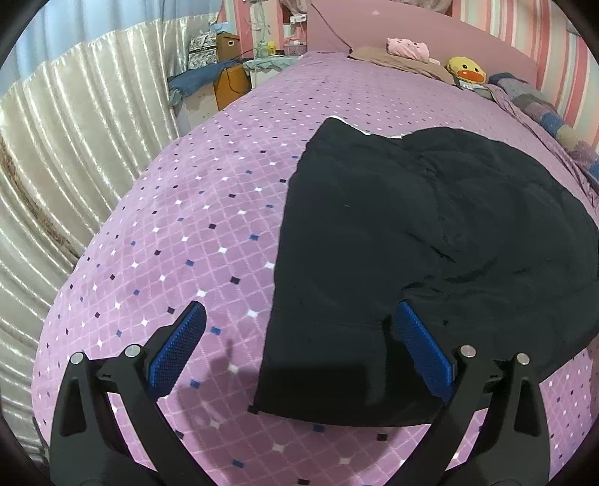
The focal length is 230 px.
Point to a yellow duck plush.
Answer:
(466, 69)

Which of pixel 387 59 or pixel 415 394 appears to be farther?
pixel 387 59

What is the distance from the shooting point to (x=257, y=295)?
20.5cm

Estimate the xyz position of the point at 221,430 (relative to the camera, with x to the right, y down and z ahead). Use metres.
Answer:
(-0.060, 0.153, 0.129)

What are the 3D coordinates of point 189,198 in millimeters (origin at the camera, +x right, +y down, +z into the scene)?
(-146, -54, 286)

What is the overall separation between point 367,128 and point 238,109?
32.1 cm

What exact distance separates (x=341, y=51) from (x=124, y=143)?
1.555 metres

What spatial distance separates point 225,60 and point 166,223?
1.868 meters

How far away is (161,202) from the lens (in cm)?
28.5

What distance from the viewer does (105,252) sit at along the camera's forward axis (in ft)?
0.767

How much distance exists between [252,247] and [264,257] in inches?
0.70

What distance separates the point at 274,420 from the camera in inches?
5.35

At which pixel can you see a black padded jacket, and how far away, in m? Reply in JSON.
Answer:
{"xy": [431, 232], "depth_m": 0.149}

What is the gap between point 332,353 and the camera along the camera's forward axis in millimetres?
122

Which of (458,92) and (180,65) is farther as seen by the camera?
(180,65)

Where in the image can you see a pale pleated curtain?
(75,150)

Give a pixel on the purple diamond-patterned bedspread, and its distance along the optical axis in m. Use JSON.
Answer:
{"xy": [180, 232], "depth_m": 0.249}

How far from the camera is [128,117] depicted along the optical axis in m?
0.853

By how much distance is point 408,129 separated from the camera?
1.372 ft

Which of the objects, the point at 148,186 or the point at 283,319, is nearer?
the point at 283,319

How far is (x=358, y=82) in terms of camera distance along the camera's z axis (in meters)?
0.672
